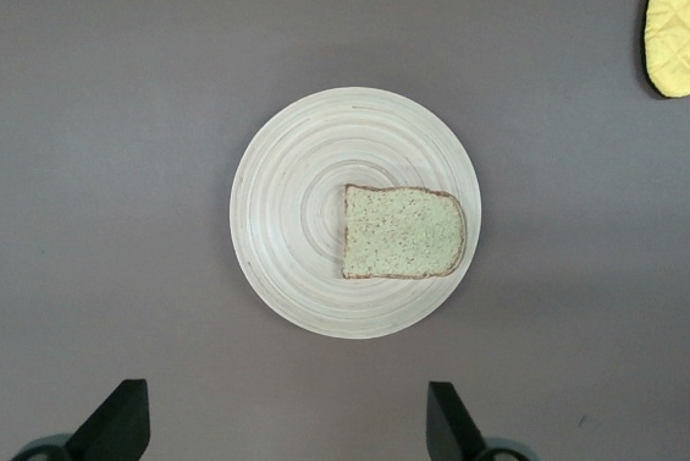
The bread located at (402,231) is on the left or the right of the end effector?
I'd say right.
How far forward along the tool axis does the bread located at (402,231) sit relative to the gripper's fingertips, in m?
The bread located at (402,231) is 0.413 m ahead.
